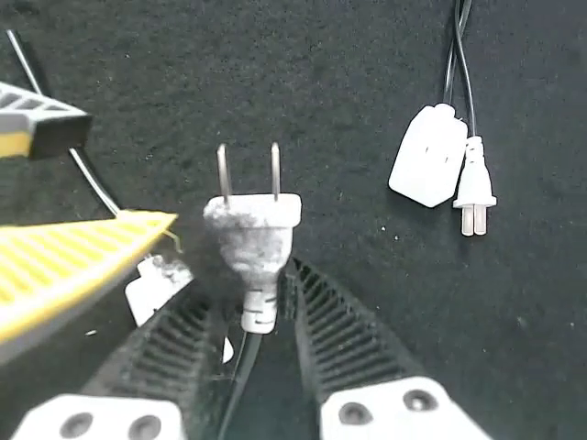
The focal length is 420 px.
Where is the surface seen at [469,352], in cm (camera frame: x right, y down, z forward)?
(9.5, 7.3, 21.9)

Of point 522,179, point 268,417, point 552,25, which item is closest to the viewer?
point 268,417

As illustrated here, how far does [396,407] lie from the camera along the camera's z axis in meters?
0.071

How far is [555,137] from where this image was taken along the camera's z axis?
0.860ft

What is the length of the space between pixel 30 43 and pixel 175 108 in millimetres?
77

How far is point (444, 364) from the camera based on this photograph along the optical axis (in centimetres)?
21.5

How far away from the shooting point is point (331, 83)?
239 millimetres

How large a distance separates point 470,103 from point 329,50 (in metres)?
0.089

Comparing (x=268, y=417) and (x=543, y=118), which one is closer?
(x=268, y=417)

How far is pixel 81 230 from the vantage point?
91 millimetres

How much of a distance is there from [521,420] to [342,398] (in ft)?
0.645

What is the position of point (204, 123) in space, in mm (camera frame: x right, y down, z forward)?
(-44, -47, 218)

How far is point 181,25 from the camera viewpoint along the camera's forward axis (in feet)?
0.747

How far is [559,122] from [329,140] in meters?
0.154

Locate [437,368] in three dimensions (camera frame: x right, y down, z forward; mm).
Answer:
(77, 79, 214)

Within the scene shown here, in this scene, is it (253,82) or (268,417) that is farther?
(253,82)

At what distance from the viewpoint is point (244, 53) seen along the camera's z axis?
0.232 m

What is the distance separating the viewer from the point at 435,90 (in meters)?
0.252

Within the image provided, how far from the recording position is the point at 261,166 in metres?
0.220

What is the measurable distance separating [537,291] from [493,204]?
0.059 meters

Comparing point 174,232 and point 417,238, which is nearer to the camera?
point 174,232

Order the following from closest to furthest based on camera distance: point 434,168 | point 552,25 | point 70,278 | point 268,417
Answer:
1. point 70,278
2. point 268,417
3. point 434,168
4. point 552,25

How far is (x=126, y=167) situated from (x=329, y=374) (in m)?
0.161
